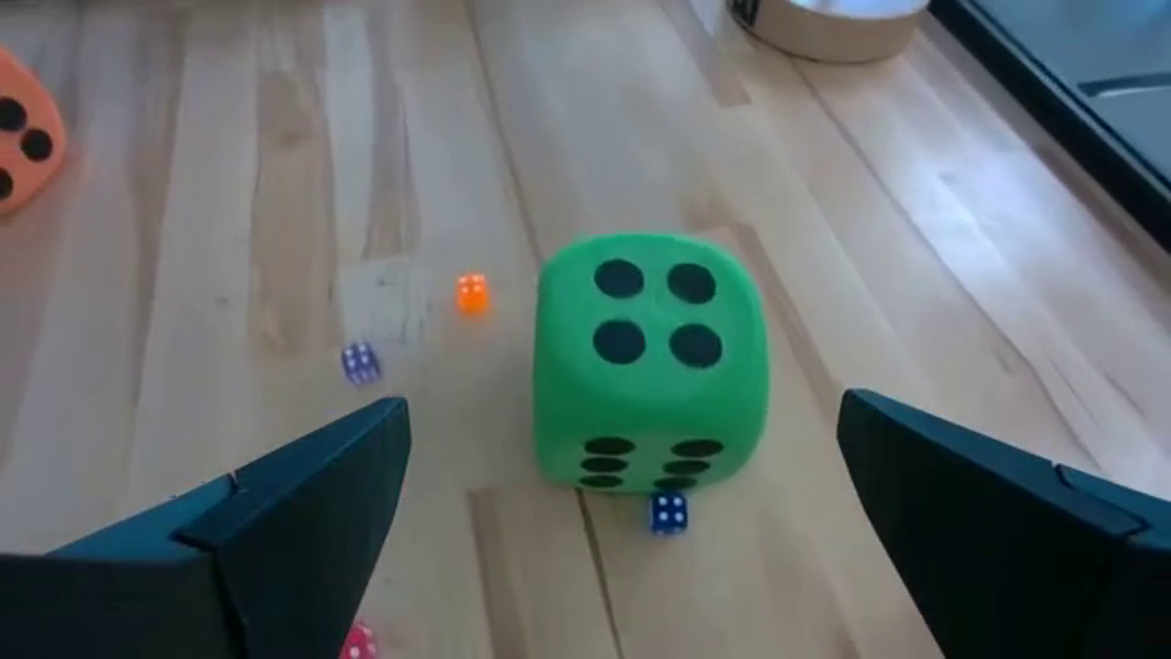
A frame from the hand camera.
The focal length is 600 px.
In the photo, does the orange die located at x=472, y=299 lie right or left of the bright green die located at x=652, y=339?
Left

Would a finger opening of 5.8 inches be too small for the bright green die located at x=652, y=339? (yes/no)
No

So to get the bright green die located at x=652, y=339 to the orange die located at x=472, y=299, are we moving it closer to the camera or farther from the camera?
Farther

